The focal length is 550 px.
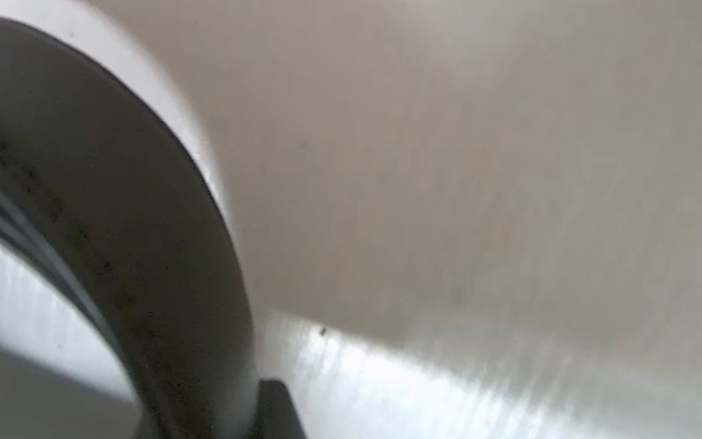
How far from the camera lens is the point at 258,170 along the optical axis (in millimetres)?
111

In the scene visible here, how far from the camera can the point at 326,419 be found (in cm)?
13.4

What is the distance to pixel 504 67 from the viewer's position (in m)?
0.104

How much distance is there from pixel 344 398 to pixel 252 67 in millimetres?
71

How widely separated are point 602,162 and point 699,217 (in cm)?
1.8

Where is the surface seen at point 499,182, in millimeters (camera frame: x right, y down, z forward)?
(26, -8, 113)

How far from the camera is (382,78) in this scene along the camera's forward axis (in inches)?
4.10

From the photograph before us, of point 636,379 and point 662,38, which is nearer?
point 662,38

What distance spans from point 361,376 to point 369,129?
0.052m

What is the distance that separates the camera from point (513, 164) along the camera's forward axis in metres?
0.112

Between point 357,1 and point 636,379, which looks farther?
point 636,379

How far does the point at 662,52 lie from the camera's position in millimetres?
104

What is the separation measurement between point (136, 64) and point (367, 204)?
5.3cm

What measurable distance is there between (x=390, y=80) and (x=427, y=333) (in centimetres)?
5.0

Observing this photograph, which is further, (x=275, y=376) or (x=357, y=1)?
(x=275, y=376)

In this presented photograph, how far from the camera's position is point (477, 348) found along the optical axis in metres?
0.127

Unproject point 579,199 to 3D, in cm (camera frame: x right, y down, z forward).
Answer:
(3.9, -0.5, 11.5)

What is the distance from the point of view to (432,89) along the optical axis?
0.346 ft

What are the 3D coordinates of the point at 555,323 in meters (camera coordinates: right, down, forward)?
(0.037, 0.017, 0.125)

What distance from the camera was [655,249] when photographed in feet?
0.389

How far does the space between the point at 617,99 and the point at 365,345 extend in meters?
0.064
